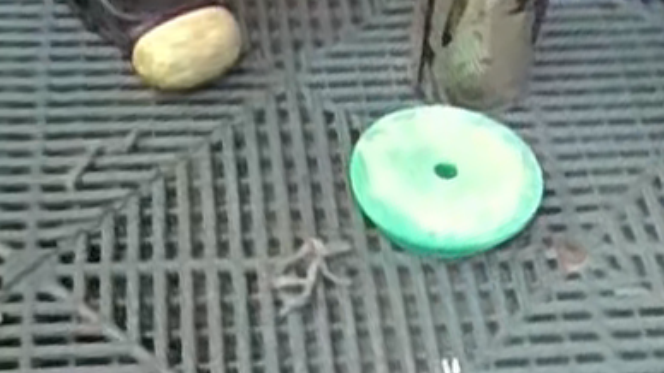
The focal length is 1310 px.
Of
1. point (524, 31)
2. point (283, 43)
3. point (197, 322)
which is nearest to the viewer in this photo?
point (197, 322)

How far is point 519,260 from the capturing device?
0.679m

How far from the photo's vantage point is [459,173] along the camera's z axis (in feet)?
2.225

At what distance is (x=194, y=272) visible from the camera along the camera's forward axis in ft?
2.171

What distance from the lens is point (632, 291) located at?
2.192 feet

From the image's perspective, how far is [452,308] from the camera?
0.660 meters

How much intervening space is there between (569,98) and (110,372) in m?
0.320

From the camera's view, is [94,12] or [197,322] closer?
[197,322]

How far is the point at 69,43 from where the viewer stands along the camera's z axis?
0.760 m

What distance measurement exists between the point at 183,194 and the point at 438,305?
0.151 m

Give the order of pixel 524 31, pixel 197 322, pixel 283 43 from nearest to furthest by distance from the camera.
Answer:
1. pixel 197 322
2. pixel 524 31
3. pixel 283 43

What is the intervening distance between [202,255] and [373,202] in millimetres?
91

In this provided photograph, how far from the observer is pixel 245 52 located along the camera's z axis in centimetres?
75.2

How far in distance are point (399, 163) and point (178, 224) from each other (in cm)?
11.9

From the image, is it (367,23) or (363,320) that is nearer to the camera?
(363,320)

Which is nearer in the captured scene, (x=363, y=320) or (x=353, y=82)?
(x=363, y=320)

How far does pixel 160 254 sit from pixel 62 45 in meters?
0.165

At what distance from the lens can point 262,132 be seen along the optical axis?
2.429 ft

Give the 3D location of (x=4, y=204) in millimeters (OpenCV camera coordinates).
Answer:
(-169, 9, 678)

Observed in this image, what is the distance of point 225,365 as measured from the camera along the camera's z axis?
0.627 metres

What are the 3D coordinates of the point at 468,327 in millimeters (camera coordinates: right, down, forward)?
(68, 70, 653)

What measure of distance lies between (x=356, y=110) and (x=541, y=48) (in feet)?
0.405

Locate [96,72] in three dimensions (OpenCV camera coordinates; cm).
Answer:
(-13.4, -6.5, 74.4)
